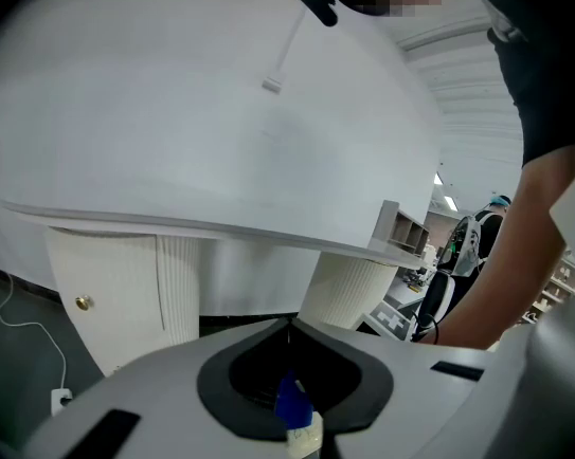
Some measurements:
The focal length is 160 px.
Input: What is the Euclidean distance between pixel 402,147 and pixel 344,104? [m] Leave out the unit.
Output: 0.649
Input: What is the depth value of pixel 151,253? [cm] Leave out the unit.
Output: 22.0
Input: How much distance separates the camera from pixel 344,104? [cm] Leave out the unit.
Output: 75.4
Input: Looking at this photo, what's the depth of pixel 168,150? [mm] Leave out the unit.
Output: 513
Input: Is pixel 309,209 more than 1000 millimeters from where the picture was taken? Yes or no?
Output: No
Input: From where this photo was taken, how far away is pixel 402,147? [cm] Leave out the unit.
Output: 103.4
